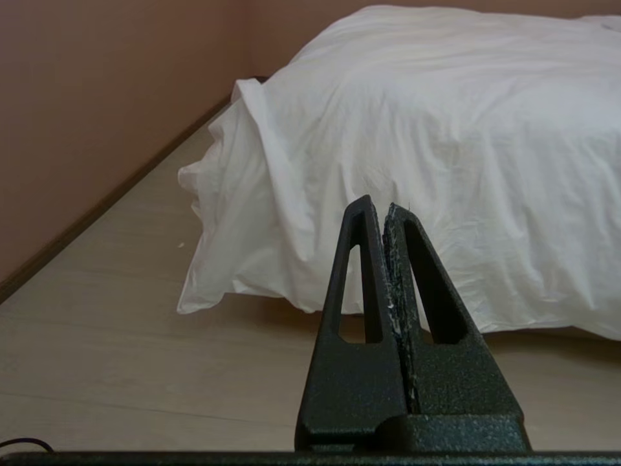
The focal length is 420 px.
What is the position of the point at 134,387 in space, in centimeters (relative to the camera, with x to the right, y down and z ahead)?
(-36.6, 32.3, 91.1)

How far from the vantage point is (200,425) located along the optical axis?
0.831 meters

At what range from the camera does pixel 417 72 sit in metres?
0.804

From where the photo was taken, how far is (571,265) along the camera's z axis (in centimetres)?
72.7

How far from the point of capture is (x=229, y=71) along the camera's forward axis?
248.4cm

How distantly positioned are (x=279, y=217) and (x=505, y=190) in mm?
413

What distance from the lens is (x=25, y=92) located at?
1141 mm

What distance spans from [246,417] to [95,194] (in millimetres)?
965

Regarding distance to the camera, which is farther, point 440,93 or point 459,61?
point 459,61

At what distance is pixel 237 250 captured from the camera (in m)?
0.857

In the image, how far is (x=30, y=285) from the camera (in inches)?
46.68

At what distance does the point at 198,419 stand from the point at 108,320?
0.390 m

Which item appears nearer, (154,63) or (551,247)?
(551,247)

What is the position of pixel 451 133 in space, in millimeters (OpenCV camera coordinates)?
(249, -176, 720)

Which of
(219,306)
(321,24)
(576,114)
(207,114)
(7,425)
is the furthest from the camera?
(321,24)

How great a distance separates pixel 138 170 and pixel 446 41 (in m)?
1.204

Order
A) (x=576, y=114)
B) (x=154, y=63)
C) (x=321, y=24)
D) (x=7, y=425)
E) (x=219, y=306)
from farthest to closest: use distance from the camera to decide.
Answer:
(x=321, y=24) → (x=154, y=63) → (x=219, y=306) → (x=7, y=425) → (x=576, y=114)

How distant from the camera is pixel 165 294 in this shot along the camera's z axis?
1154 mm

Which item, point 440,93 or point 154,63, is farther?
point 154,63

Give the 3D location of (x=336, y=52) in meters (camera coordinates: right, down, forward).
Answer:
(0.057, -0.397, 0.920)

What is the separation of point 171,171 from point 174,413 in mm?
1129

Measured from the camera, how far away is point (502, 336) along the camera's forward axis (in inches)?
39.55

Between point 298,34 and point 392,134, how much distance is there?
7.984ft
